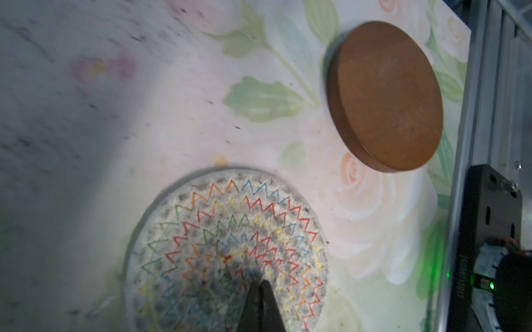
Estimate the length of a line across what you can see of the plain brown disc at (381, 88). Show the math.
Physical size ≈ 10.6 cm
Edges: (360, 25), (408, 170)
Size in pixels = √((408 − 360)² + (170 − 25)²) = 153 px
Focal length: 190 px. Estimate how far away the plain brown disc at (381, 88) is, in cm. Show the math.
Depth = focal length × physical size ÷ size in pixels = 190 × 10.6 ÷ 153 = 13.2 cm
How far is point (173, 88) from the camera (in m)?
0.101
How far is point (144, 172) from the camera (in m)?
0.092
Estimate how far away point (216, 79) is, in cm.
10.9
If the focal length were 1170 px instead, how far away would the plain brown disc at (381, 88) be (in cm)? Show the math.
Depth = focal length × physical size ÷ size in pixels = 1170 × 10.6 ÷ 153 = 81.1 cm
